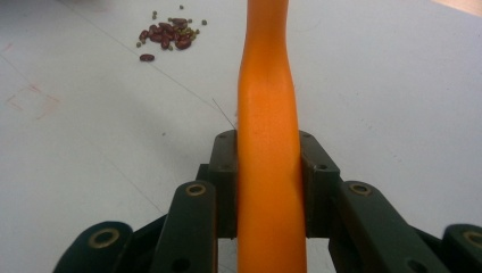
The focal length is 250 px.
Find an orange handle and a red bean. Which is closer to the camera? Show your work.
Orange handle: pixel (272, 243), depth ≈ 7.6 cm
Red bean: pixel (146, 57), depth ≈ 25.1 cm
Comparison: 7.6 < 25.1
Answer: orange handle
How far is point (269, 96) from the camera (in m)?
0.10
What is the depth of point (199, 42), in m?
0.27
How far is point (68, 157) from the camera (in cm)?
19.7
